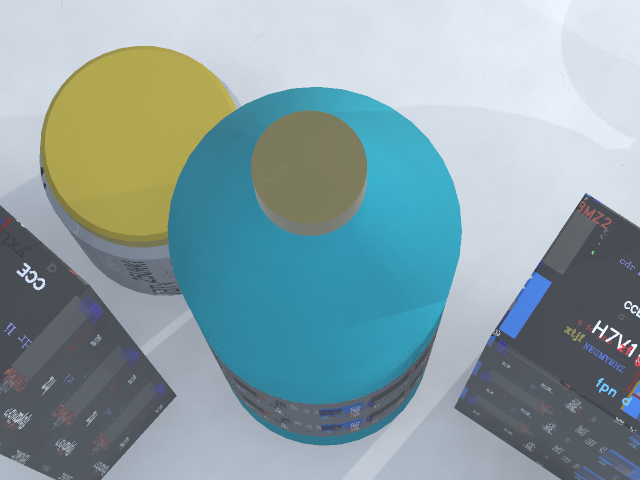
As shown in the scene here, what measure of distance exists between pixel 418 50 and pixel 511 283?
0.110 metres

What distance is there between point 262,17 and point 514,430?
0.217 m

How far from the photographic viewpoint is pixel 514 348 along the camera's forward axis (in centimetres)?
57.6

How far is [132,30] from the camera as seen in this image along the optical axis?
0.812 m

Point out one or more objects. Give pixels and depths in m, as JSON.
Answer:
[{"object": "bottle", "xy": [317, 258], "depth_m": 0.505}]

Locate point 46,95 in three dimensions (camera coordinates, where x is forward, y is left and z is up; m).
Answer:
(0.807, 0.119, 0.063)

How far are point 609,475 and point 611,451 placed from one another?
53 mm

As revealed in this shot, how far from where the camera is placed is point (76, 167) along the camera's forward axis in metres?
0.690

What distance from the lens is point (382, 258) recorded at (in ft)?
1.699

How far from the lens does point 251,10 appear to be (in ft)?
2.668

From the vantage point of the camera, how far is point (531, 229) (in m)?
0.792

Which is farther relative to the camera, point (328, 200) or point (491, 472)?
point (491, 472)

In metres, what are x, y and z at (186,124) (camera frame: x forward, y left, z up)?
(0.693, 0.050, 0.043)

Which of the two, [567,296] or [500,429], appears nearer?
[567,296]

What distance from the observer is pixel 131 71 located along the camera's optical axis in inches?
27.44

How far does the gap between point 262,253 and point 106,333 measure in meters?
0.090

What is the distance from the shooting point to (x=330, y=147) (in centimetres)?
48.0

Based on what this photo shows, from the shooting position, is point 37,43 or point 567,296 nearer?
point 567,296
